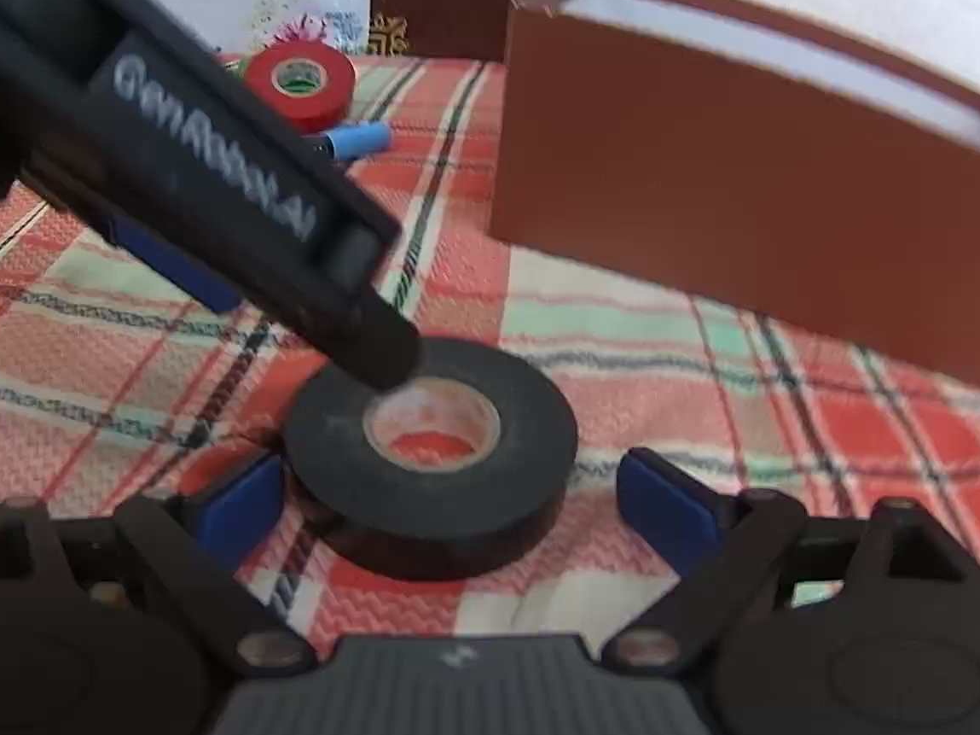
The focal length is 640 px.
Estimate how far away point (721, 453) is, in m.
0.170
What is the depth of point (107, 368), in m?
0.183
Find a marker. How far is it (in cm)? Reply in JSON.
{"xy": [350, 141], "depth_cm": 32.1}
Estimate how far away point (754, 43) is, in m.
0.321
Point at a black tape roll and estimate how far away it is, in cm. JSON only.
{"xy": [464, 519], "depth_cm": 11.6}
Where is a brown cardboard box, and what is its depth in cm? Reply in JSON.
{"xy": [871, 202], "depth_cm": 19.1}
